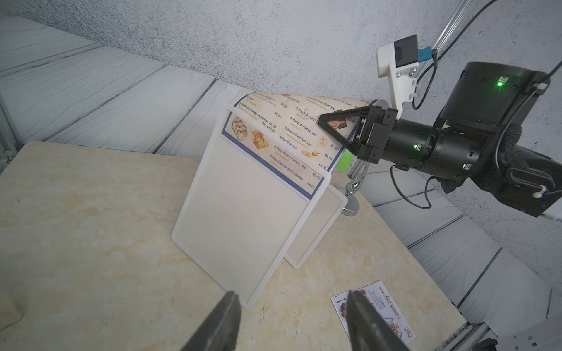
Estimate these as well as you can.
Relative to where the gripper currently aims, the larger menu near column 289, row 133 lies 0.2 cm right and 1.7 cm up.
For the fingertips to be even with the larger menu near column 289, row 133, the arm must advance 24.8 cm.
